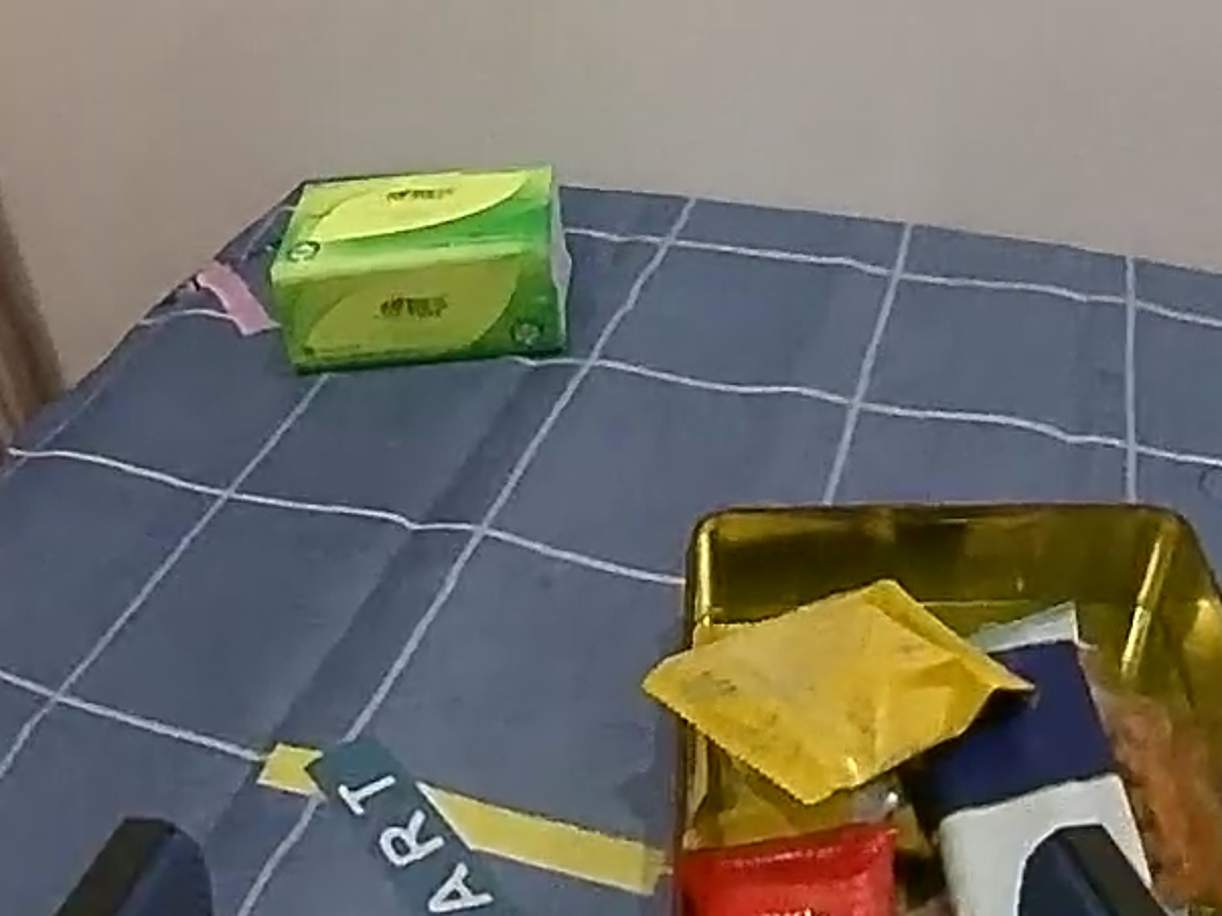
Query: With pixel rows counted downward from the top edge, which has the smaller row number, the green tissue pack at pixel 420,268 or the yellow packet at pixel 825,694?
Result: The green tissue pack
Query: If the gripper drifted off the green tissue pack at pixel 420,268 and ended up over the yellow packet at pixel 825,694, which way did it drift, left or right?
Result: Right
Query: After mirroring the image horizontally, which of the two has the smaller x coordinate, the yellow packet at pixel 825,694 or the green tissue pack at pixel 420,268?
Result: The yellow packet
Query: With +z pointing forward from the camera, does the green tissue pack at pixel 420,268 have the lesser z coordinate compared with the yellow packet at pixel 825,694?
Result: No
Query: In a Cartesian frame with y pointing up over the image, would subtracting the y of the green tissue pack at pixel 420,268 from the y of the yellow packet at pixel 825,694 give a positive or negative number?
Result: Negative
